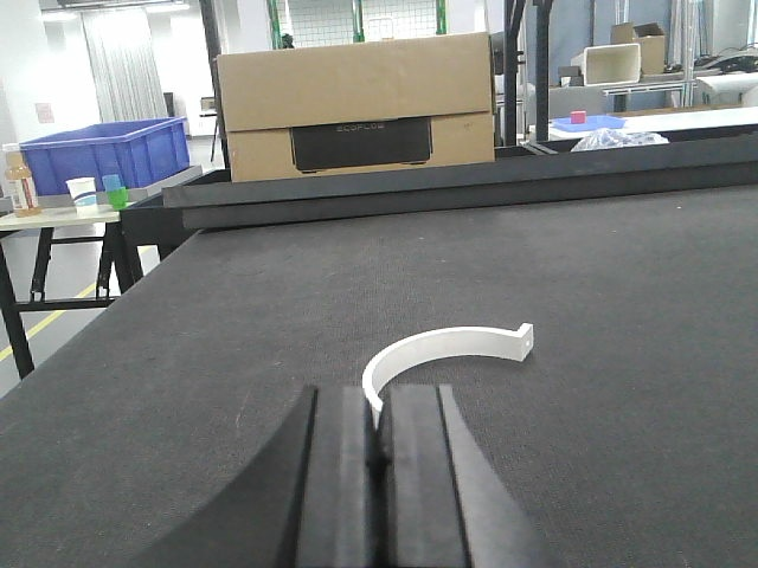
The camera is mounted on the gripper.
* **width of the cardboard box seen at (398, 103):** 21.2 centimeters
